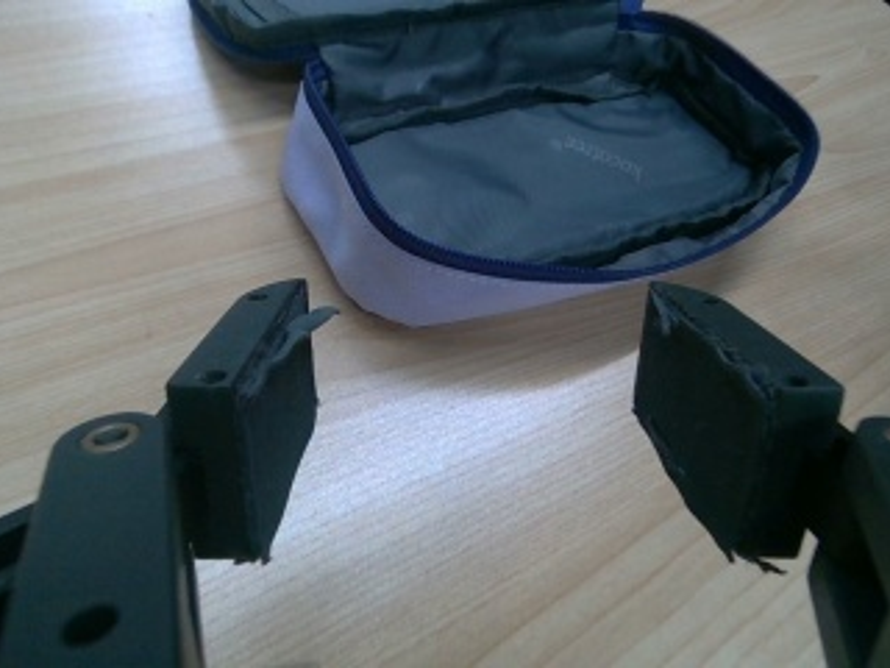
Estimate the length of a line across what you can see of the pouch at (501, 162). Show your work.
Physical size: about 21.2 cm
Opposite edges: (285, 162), (813, 162)
Size in the image = 813 - 285 = 528 px
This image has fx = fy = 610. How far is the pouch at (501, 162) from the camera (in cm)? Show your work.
Depth = focal length * physical size / size in the image = 610 * 21.2 / 528 = 24.5 cm
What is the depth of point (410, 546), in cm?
17.6
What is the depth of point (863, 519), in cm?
6.5
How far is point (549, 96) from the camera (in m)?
0.287
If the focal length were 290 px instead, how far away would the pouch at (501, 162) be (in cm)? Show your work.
Depth = focal length * physical size / size in the image = 290 * 21.2 / 528 = 11.6 cm
